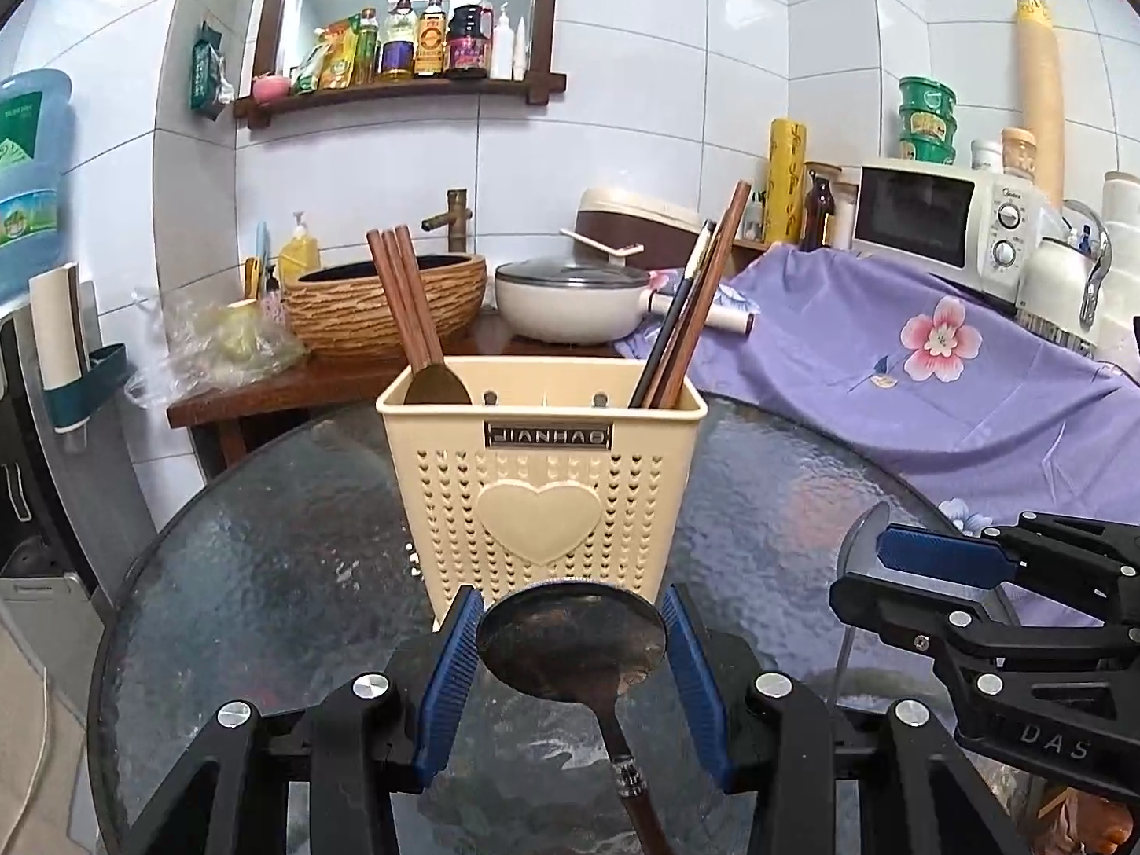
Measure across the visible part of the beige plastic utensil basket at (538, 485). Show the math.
Real size ≈ 13.1 cm
Opposite edges: (401, 491), (688, 467)
Apparent size = √((688 − 401)² + (491 − 467)²) = 288 px
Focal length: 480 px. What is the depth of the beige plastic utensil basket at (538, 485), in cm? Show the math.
Depth = focal length × real size ÷ apparent size = 480 × 13.1 ÷ 288 = 21.8 cm
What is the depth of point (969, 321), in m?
0.583
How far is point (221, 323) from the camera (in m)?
0.637
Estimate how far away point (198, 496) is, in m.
0.388
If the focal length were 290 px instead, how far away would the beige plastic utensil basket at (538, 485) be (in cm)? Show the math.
Depth = focal length × real size ÷ apparent size = 290 × 13.1 ÷ 288 = 13.2 cm
